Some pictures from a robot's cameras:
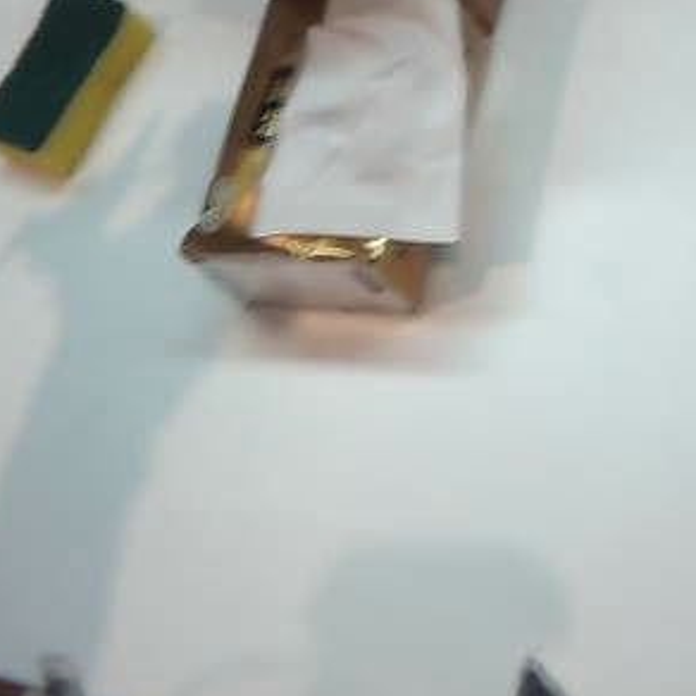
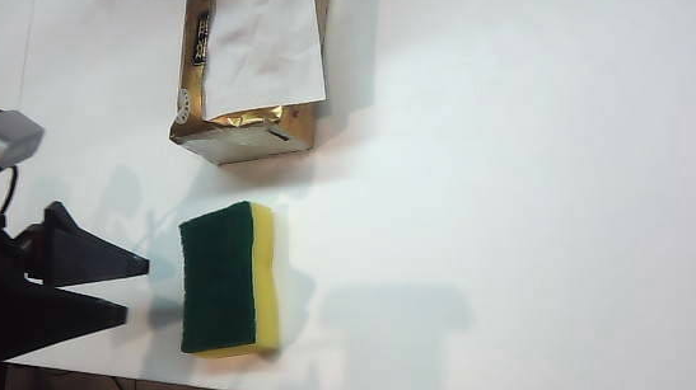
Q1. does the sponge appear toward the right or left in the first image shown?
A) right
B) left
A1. B

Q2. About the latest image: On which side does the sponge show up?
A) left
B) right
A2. A

